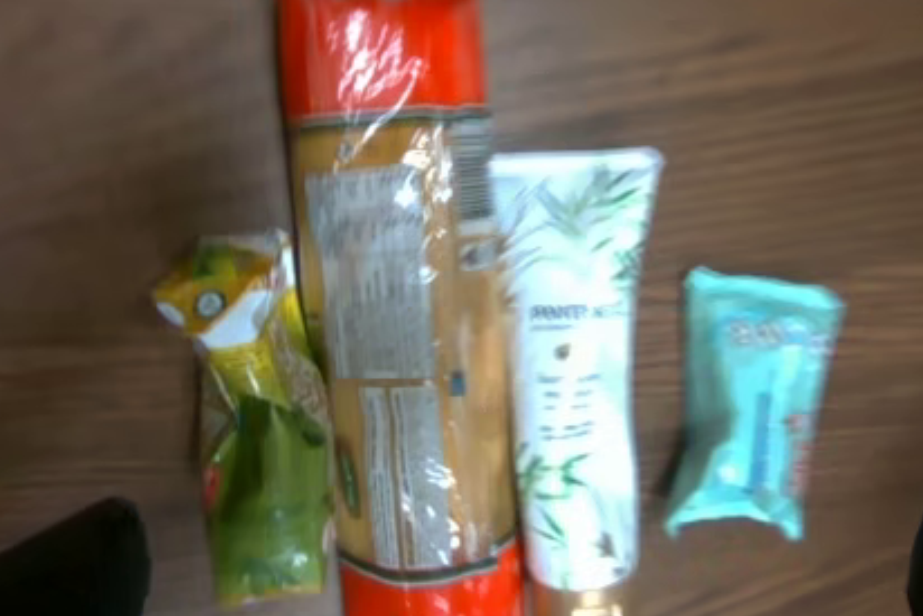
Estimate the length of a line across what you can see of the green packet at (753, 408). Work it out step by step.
Physical size ≈ 11.4 cm
Edges: (745, 515), (765, 278)
Apparent size = √((765 − 745)² + (515 − 278)²) = 238 px
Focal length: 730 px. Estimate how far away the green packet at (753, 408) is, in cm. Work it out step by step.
Distance from the camera = focal length × physical size ÷ apparent size = 730 × 11.4 ÷ 238 = 35.0 cm
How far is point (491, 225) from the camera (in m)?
0.300
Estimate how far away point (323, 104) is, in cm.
26.5
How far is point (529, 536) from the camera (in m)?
0.310
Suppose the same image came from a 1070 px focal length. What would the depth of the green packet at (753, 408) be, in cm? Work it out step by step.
Distance from the camera = focal length × physical size ÷ apparent size = 1070 × 11.4 ÷ 238 = 51.3 cm
